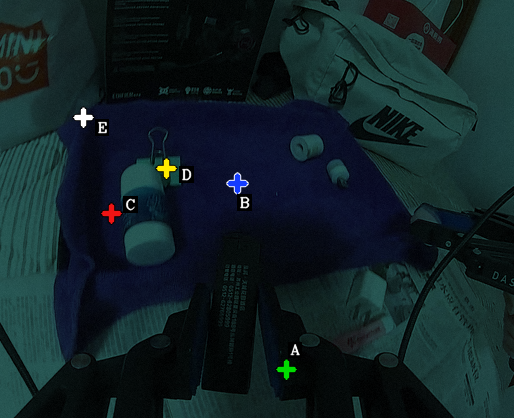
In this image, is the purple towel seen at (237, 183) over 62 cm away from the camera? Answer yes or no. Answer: No
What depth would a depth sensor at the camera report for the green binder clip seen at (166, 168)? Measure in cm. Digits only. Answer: 23
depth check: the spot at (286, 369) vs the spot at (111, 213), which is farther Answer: spot at (111, 213)
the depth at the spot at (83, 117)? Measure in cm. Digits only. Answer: 22
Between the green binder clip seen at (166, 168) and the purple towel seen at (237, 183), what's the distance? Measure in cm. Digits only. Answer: 7
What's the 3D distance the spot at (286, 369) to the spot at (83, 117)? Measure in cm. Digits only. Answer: 28
